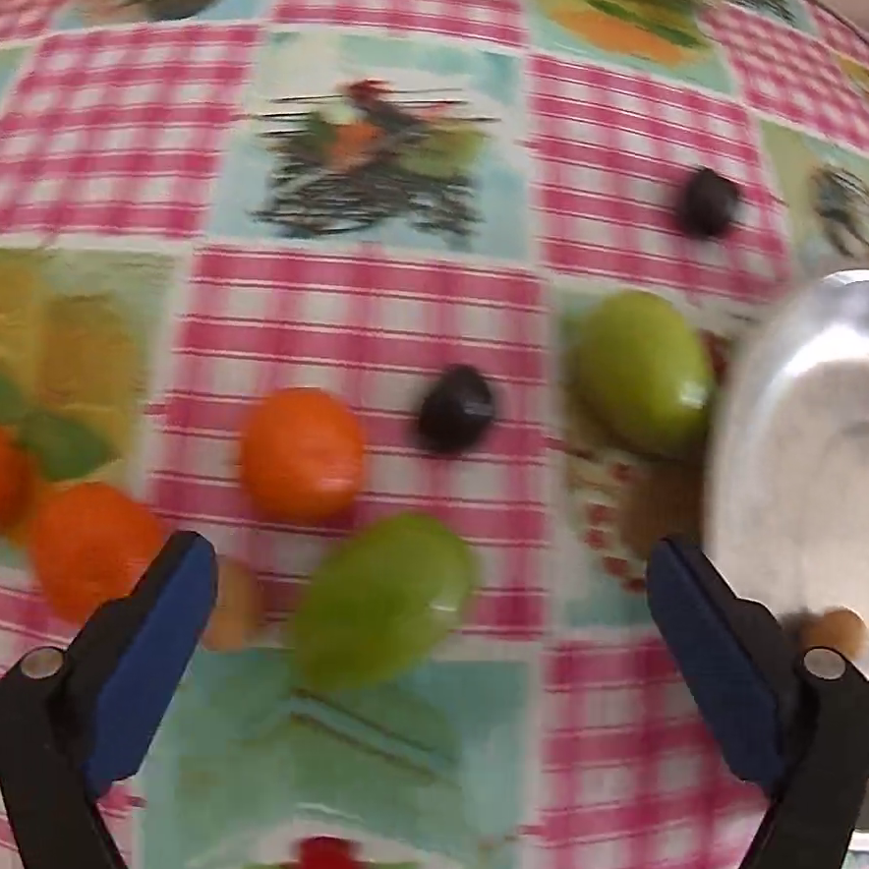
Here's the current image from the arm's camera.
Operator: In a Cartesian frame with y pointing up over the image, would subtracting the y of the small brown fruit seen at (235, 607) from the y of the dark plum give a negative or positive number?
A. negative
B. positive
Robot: B.
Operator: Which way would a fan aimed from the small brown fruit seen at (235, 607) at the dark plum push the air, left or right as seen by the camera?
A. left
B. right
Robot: B.
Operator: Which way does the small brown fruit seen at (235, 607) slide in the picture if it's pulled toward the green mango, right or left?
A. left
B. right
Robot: B.
